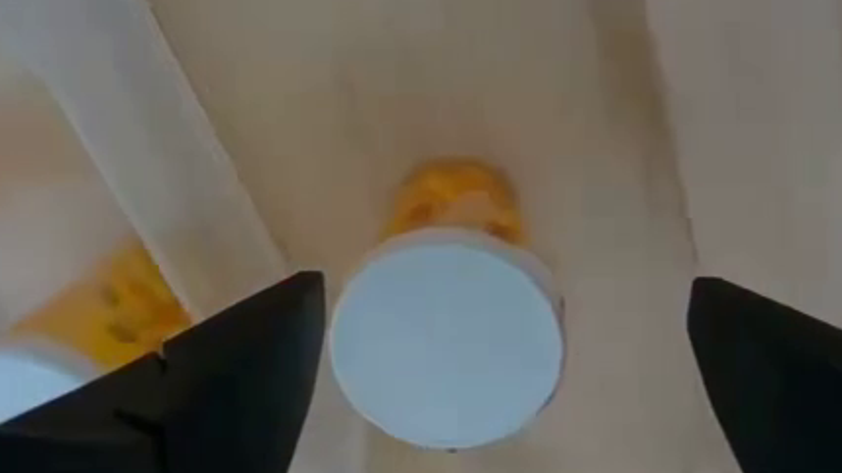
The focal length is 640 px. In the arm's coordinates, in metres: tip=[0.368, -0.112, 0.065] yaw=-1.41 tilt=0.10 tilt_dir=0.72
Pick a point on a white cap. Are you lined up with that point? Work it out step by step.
White cap: pixel (446, 330)
Spot straight below the gripper: (520, 293)
Error right in the picture ≈ -0.014 m
Error up in the picture ≈ -0.008 m
Picture right, in the arm's axes = (cos(yaw), sin(yaw)) = (cos(-1.41), sin(-1.41)) = (0.160, -0.987)
Picture up, in the arm's axes = (-sin(yaw), cos(yaw)) = (0.987, 0.160)
Move = error right × picture right + error up × picture up = -0.014 × (0.160, -0.987) + (-0.008) × (0.987, 0.160) = (-0.010, 0.013) m
Target = tip + move = (0.368, -0.112) + (-0.010, 0.013) = (0.358, -0.099) m
Distance to move = √((-0.010)² + 0.013²) = 0.016 m
Lined up (within 0.02 m)? 0.016 < 0.02, so yes
